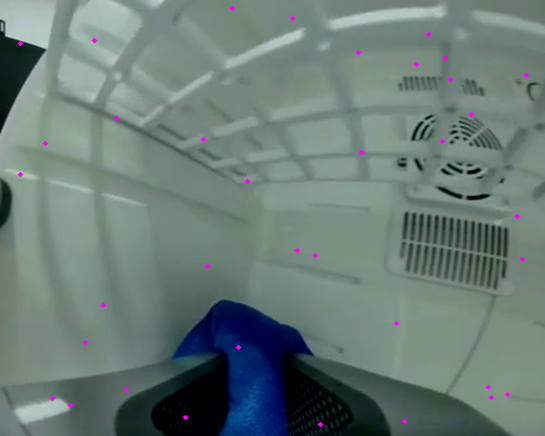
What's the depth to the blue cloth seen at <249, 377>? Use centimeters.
7.5 cm
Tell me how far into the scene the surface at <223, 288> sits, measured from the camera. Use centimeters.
16.2 cm
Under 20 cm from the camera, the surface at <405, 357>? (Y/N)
Y
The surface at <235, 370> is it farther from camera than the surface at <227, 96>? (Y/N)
N
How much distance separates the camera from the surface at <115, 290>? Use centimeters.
8.6 cm
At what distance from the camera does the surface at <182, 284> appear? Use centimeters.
12.6 cm
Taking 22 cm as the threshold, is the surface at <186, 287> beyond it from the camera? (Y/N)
N
